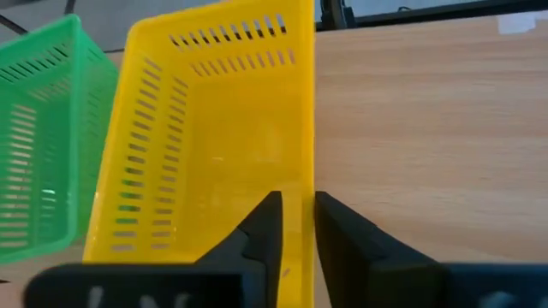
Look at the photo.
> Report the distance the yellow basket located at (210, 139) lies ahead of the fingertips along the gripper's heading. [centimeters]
10.3 centimeters
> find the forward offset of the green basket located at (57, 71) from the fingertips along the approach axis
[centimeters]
14.7 centimeters
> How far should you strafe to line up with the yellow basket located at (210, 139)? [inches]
left by 2.2 inches
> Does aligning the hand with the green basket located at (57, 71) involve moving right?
no
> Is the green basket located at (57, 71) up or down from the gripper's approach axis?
up
